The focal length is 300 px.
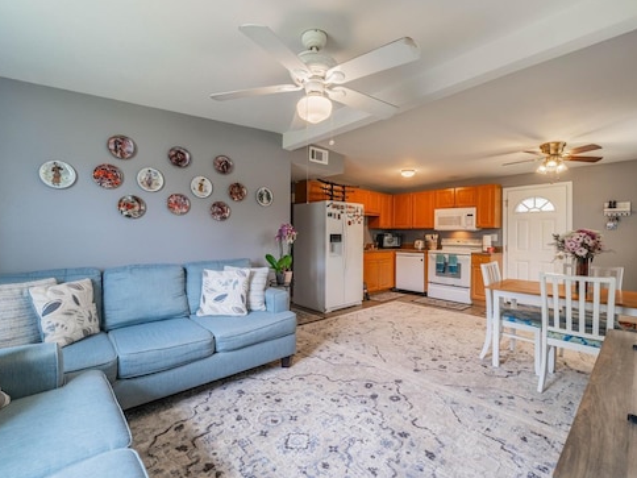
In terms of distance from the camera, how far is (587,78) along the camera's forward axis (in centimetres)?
211

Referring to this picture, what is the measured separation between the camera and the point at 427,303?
519 centimetres

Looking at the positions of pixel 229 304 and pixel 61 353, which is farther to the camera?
pixel 229 304

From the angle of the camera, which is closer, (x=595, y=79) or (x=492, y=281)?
(x=595, y=79)

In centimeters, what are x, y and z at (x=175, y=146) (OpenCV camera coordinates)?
(-143, -92, 294)

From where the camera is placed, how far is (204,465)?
1576 millimetres

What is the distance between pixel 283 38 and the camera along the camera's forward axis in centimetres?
178

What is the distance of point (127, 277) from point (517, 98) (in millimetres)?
3568

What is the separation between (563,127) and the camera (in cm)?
301

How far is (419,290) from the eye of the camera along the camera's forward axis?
5.91m

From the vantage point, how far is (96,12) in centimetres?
158

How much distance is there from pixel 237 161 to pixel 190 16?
5.88 ft

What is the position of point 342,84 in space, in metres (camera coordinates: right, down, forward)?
(0.16, -1.01, 1.93)

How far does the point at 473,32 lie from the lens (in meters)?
1.74

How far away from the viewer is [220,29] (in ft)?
5.60

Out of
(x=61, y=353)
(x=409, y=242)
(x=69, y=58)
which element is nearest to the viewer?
(x=61, y=353)

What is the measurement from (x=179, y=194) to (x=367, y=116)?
6.50 ft

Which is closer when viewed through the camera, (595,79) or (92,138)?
(595,79)

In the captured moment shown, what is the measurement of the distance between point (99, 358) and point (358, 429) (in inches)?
64.3

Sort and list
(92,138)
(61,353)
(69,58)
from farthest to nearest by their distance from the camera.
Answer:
1. (92,138)
2. (69,58)
3. (61,353)

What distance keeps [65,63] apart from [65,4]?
718mm

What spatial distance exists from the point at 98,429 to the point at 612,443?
1652 millimetres

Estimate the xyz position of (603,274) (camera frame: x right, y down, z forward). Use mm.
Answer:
(3009, 373, 3167)
